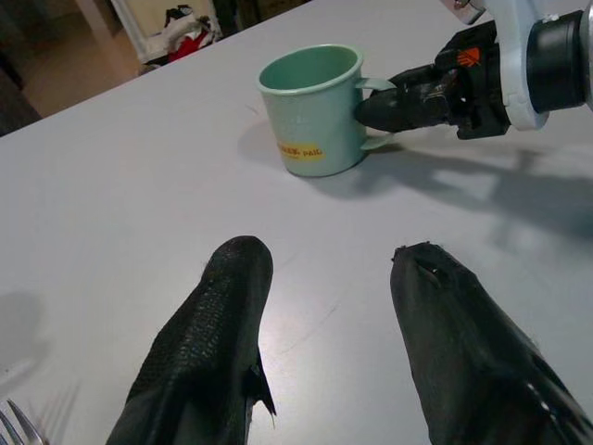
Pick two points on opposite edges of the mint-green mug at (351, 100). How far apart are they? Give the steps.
Physical size: about 9.9 cm
Edges: (272, 126), (394, 86)
Size in the image = sqrt((394 - 272)^2 + (126 - 86)^2) = 128 px
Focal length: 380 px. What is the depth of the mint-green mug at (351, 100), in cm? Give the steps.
Depth = focal length * physical size / size in the image = 380 * 9.9 / 128 = 29.4 cm
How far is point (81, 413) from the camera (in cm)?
21.3
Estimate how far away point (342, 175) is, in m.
0.319
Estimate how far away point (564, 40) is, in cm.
18.2
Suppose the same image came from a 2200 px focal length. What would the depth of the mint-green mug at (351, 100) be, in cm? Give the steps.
Depth = focal length * physical size / size in the image = 2200 * 9.9 / 128 = 170.2 cm
